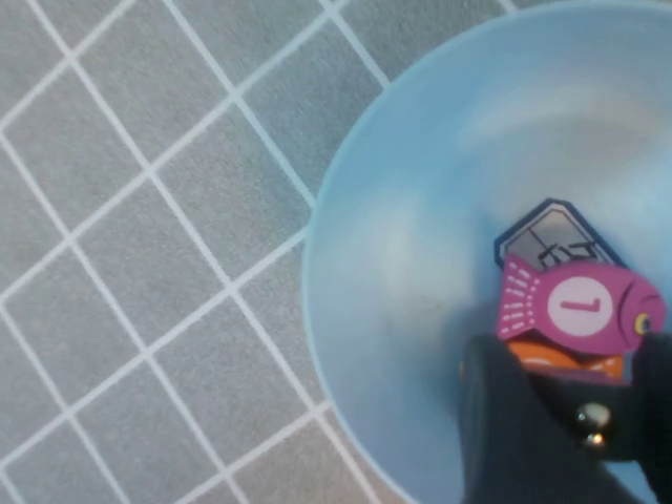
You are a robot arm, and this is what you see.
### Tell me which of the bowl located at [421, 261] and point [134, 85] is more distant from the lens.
point [134, 85]

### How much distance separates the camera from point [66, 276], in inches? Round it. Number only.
9

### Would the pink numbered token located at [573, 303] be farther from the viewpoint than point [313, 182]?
No

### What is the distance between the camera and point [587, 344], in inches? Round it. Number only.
6

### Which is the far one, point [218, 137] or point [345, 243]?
point [218, 137]

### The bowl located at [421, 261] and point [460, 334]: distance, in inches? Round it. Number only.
1

